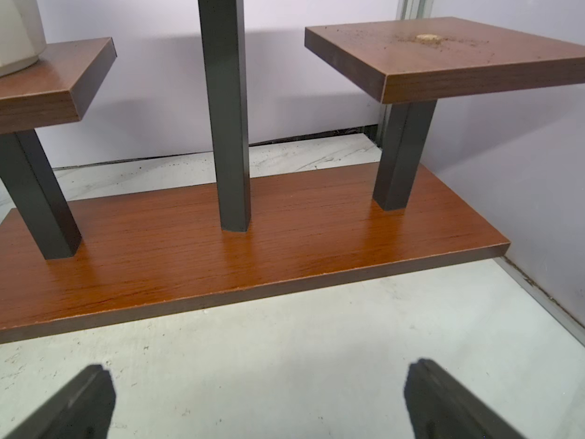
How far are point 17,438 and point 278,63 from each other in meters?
0.430

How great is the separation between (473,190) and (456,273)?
0.140 m

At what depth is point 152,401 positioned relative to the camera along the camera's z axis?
0.646 ft

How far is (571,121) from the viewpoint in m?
0.285

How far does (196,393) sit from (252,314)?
0.066 metres

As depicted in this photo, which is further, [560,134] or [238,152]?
[560,134]

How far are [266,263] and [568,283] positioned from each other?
0.871 feet

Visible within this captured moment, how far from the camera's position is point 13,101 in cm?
13.4

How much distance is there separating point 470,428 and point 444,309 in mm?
205

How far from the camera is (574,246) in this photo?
0.299 m

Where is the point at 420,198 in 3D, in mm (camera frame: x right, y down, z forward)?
(131, -21, 347)

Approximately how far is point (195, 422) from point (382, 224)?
21.8 cm

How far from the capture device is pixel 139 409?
0.634ft

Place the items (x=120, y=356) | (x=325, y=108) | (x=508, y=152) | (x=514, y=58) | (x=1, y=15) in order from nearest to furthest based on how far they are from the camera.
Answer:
(x=1, y=15)
(x=514, y=58)
(x=120, y=356)
(x=508, y=152)
(x=325, y=108)

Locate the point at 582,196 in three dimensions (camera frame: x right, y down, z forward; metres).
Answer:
(0.233, -0.019, 0.286)

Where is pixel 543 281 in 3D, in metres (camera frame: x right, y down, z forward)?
(0.234, 0.053, 0.333)

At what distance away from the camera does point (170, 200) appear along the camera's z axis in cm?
32.9

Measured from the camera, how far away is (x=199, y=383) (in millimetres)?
209

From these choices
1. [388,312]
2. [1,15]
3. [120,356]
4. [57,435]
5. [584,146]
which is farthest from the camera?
[584,146]

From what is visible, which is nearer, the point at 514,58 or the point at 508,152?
the point at 514,58

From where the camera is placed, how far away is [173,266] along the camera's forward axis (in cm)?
26.1

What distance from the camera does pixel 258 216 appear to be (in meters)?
0.314

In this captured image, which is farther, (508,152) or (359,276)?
(508,152)
